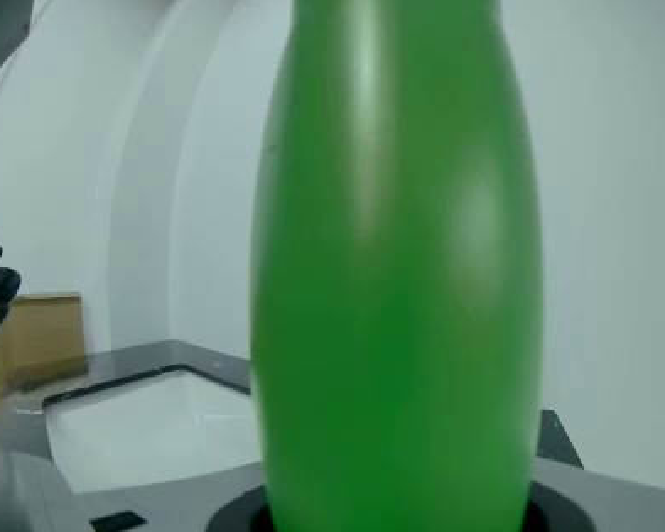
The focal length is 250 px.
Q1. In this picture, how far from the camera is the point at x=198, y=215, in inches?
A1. 28.2

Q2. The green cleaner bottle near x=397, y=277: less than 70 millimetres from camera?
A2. Yes

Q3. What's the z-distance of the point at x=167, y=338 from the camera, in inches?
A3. 30.1

